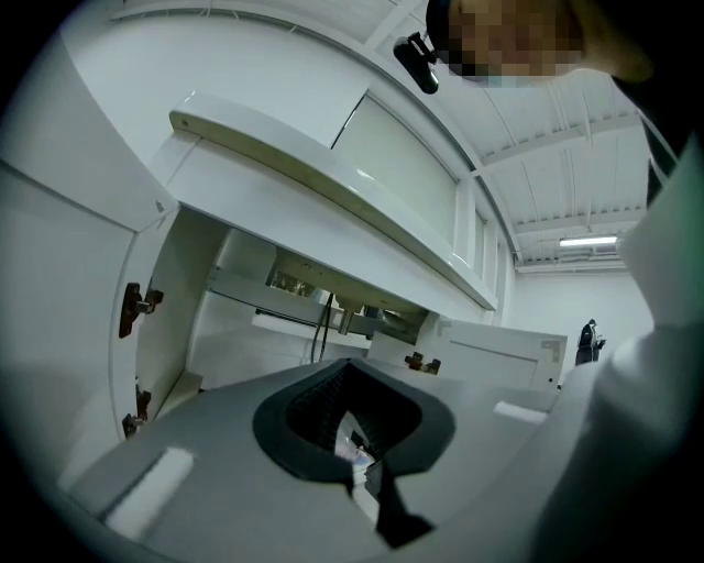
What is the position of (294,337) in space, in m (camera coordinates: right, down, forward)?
(-0.224, 0.244, 0.660)

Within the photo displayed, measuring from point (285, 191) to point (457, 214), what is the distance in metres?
2.200

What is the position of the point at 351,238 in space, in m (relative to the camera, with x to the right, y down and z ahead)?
(0.006, -0.062, 0.245)

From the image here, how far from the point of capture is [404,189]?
4.096 feet

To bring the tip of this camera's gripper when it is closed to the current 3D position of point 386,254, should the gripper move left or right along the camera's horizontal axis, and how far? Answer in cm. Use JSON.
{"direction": "right", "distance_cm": 5.9}

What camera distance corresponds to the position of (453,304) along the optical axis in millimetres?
405

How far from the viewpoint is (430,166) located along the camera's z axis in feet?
4.956

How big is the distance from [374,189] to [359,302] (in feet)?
1.164

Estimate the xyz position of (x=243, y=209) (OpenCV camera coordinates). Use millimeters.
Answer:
(-125, -84, 172)

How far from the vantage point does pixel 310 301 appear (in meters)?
0.647

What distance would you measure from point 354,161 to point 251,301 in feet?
3.579

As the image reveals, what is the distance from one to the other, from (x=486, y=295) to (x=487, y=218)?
289.6cm

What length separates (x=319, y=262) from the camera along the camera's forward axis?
0.227 meters

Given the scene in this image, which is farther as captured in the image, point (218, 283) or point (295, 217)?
point (218, 283)

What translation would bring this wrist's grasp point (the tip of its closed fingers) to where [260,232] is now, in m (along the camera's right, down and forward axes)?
(-0.113, -0.110, 0.074)

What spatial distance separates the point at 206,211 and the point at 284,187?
4.00 inches

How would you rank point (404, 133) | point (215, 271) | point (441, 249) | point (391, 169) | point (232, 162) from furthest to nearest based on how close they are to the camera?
point (404, 133) > point (391, 169) > point (215, 271) > point (441, 249) > point (232, 162)

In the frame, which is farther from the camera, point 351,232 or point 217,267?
point 217,267

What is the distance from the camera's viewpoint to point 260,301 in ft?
1.835

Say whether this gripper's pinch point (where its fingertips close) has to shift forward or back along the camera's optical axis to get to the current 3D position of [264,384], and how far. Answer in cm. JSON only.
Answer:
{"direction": "back", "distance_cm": 4.2}

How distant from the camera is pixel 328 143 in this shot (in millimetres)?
732

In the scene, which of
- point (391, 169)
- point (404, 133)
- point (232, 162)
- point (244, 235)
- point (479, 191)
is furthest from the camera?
point (479, 191)

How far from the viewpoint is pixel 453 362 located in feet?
1.018

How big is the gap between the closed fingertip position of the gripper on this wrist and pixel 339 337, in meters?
0.683

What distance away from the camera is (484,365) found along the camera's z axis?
25.6cm

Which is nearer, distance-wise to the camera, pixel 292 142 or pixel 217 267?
pixel 292 142

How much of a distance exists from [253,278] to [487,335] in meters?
0.719
